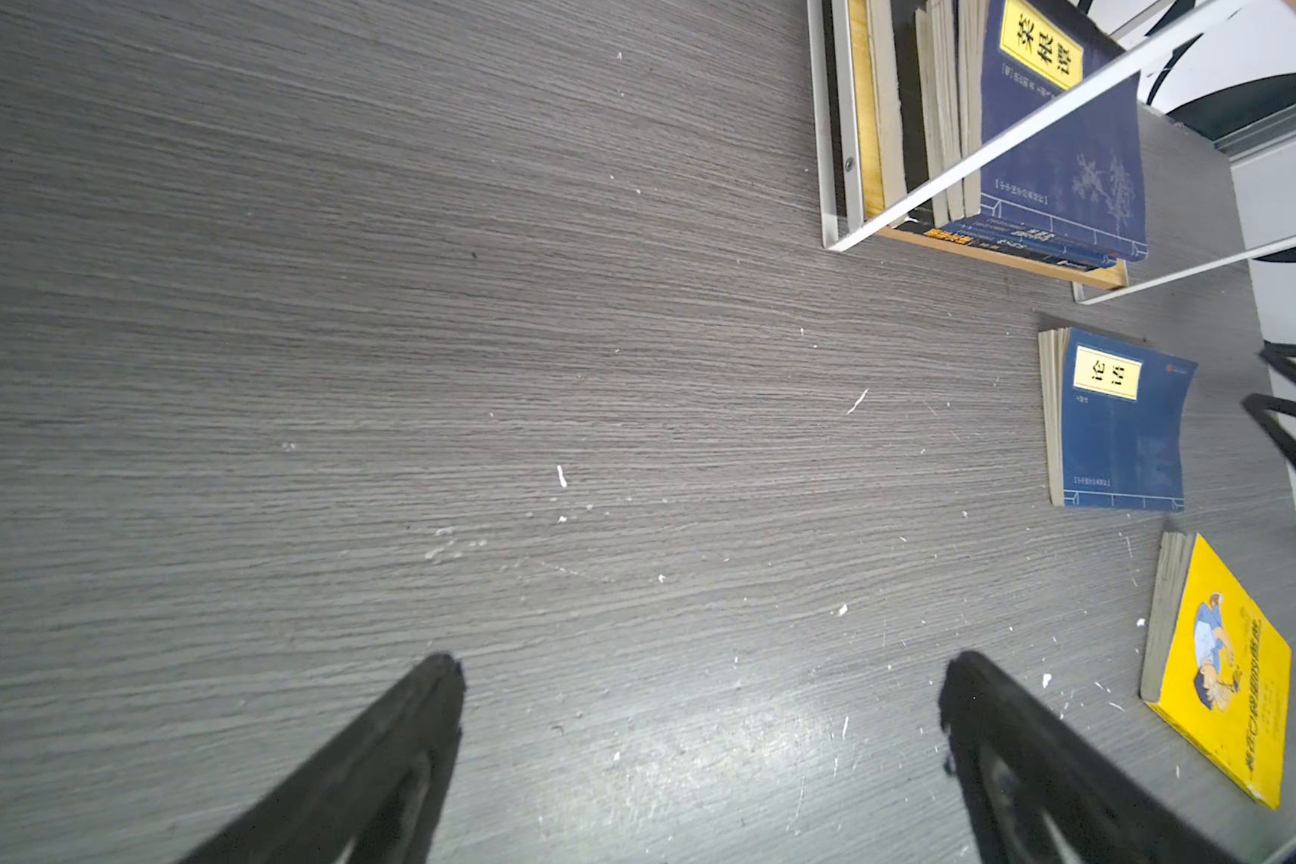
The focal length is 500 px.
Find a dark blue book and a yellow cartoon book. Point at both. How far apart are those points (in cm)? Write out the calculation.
Dark blue book: at (1115, 389), depth ≈ 42.3 cm
Yellow cartoon book: at (1215, 659), depth ≈ 44.0 cm
Difference in the image plane ≈ 24.3 cm
Depth difference = 44.0 − 42.3 = 1.7 cm
Distance = √(difference in the image plane² + depth difference²) = √(24.3² + 1.7²) = 24.4 cm
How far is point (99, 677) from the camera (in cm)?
16.0
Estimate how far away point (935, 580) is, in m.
0.325
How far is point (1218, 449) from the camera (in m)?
0.534
